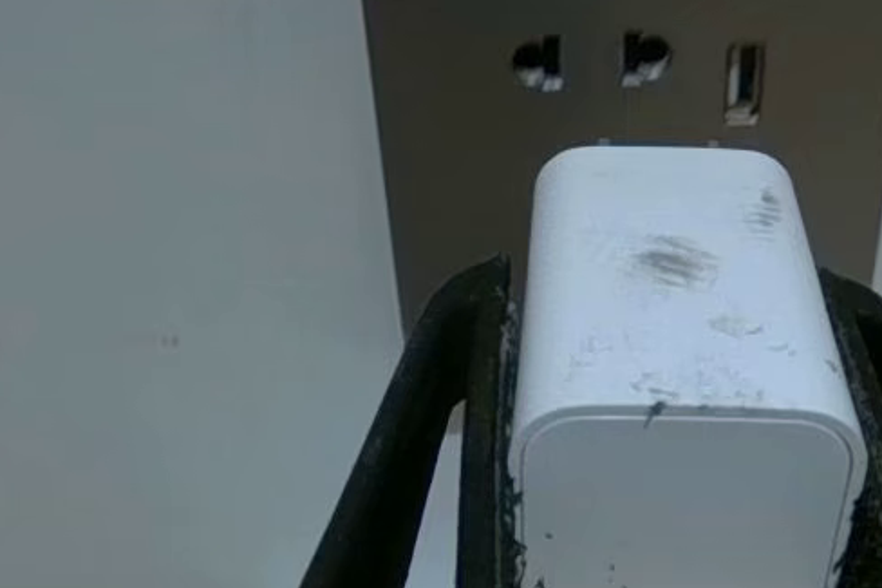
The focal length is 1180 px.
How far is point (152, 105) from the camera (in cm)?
19.1
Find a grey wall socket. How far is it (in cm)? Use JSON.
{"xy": [649, 11], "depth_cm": 17.8}
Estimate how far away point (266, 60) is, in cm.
18.8
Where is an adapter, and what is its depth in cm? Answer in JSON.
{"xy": [684, 485], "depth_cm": 9.7}
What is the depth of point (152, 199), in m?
0.201
